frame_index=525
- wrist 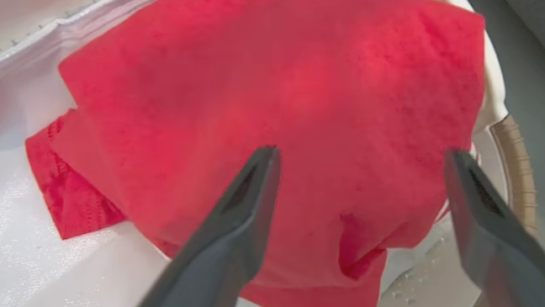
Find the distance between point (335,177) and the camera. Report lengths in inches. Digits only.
5.5

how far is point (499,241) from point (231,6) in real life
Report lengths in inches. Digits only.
5.9

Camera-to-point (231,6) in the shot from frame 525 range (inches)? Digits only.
7.3

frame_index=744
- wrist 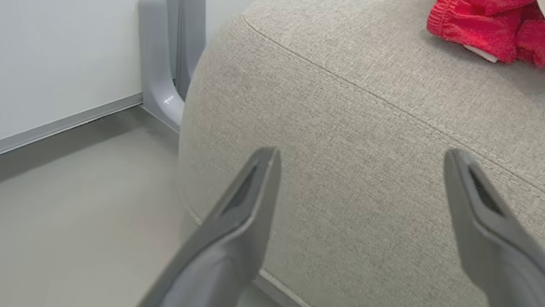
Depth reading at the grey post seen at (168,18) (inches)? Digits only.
26.2

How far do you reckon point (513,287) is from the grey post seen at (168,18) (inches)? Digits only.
26.4

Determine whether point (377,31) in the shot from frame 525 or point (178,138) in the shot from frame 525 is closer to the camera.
point (377,31) in the shot from frame 525

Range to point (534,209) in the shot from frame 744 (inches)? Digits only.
9.5

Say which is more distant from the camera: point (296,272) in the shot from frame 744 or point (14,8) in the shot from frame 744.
point (14,8) in the shot from frame 744

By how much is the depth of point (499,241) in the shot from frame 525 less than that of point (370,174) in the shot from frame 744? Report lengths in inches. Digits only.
8.7

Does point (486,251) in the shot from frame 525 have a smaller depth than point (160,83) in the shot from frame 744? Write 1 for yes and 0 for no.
1

